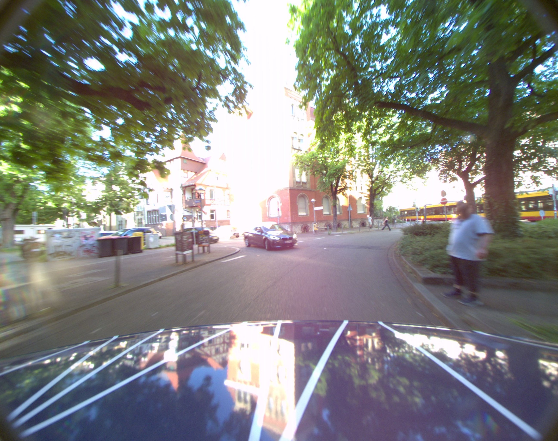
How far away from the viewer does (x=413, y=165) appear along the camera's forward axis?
15381 millimetres

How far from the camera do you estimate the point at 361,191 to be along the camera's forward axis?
29.0 meters

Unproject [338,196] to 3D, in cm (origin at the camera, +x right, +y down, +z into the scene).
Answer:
(824, -363, 2747)

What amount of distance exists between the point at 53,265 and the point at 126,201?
1508cm

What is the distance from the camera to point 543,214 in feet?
65.7

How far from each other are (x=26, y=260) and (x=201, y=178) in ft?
82.3

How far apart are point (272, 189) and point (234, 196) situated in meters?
6.25

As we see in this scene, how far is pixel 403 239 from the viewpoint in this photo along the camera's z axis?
9441 millimetres

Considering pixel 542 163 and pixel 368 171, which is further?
pixel 368 171

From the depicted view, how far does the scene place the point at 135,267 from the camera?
8088 mm

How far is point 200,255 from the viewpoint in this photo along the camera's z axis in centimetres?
1090

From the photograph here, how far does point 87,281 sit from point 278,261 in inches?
250

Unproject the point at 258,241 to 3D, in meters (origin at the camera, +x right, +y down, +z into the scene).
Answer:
(-1.27, 1.10, 11.55)

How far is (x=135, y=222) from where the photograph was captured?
41.0 metres

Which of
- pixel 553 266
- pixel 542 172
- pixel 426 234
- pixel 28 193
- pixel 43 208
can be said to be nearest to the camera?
pixel 553 266

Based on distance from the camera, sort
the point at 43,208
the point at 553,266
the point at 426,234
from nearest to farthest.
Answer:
the point at 553,266 → the point at 426,234 → the point at 43,208

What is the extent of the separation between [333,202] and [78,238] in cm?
2056

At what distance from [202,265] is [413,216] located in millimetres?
51201

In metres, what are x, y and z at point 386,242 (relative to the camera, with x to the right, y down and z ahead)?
(6.85, 1.27, 12.56)

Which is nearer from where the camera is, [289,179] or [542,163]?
[542,163]

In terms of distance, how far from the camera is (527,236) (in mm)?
6212

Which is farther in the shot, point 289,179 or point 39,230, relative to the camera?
point 39,230

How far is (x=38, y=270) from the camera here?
8.15m
